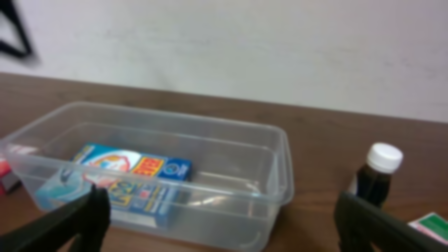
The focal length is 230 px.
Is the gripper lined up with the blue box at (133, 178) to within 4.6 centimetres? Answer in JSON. {"result": false}
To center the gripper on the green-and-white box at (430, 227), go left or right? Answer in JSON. {"result": "right"}
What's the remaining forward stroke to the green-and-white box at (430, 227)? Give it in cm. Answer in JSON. {"result_cm": 11.9}
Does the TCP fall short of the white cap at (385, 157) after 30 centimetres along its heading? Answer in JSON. {"result": false}
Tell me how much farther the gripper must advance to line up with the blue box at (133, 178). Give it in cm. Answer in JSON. {"result_cm": 9.8}
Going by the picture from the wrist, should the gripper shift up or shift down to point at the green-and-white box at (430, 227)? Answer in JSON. {"result": "down"}
